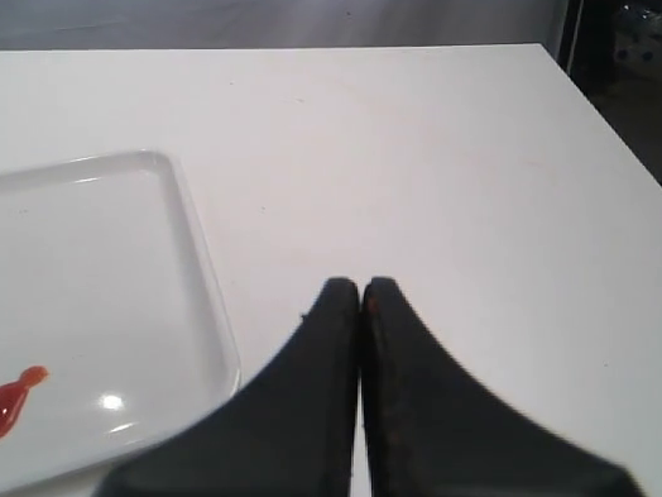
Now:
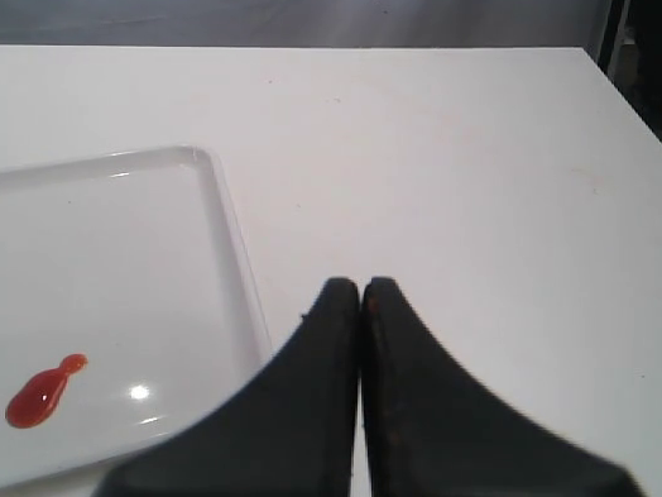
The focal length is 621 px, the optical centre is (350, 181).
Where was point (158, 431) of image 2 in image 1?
[129, 439]
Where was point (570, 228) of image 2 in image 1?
[532, 221]
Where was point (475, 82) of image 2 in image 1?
[437, 80]
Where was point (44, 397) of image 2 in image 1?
[4, 411]
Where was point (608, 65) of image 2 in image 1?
[568, 60]
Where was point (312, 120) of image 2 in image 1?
[275, 121]
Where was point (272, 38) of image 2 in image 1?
[234, 40]
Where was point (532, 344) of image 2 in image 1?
[497, 336]
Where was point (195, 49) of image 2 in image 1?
[154, 52]
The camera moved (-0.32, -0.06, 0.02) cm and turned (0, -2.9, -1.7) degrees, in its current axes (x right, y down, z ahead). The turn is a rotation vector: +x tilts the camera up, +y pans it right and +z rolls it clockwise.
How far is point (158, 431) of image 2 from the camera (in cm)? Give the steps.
Match in image 1: (129, 439)
Lens distortion: small
Without the rotation = (129, 439) rotated by (0, 2.9, 1.7) degrees = (156, 429)
Shift in x = 156 - 158 = -2 px, too small to triangulate
Estimated depth ≈ 29.9 cm
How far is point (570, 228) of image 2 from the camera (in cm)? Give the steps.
Match in image 1: (532, 221)
Lens distortion: small
Without the rotation = (532, 221) rotated by (0, 2.9, 1.7) degrees = (565, 228)
Shift in x = 565 - 570 = -5 px, too small to triangulate
Estimated depth ≈ 43.9 cm
